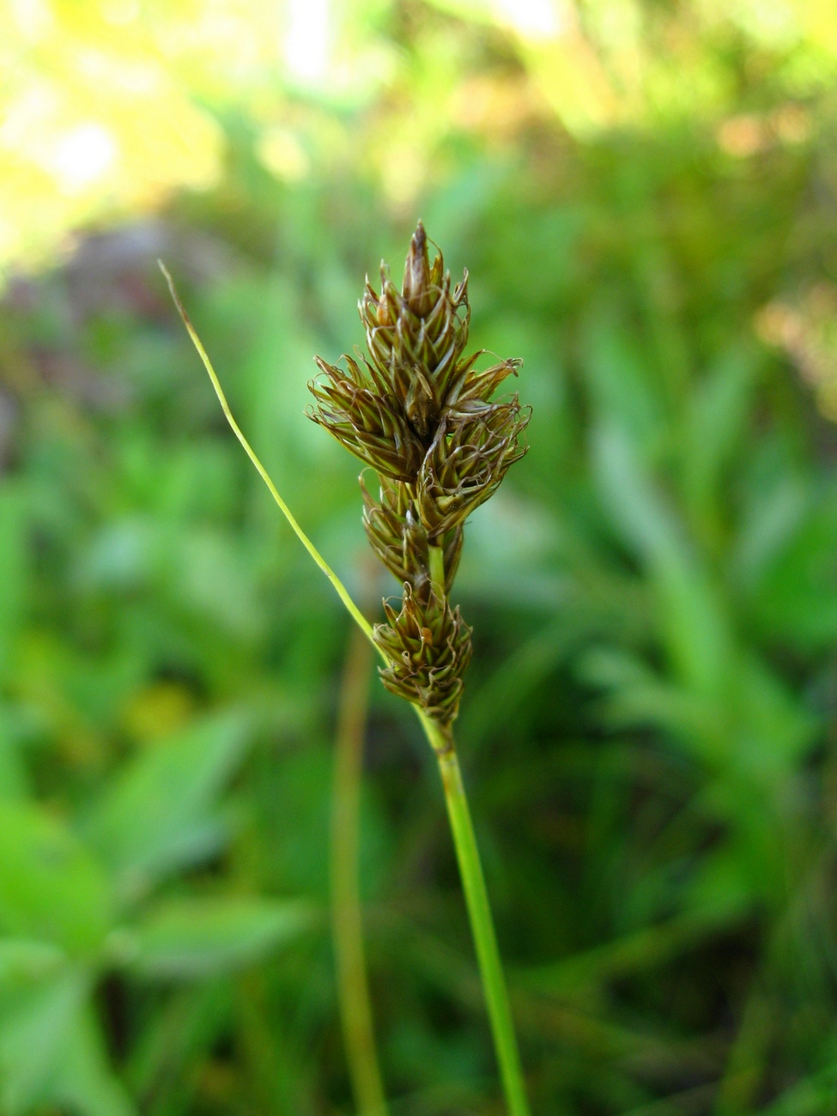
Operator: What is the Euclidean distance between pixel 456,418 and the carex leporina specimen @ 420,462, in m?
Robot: About 0.003 metres, straight-line.
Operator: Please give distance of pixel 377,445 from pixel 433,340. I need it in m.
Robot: About 0.007 metres, straight-line.
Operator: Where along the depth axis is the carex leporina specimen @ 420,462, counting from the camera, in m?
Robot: It's roughly 0.084 metres from the lens.
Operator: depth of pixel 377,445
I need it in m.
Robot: About 0.083 metres from the camera.
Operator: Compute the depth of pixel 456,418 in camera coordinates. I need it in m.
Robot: I'd estimate 0.082 metres.
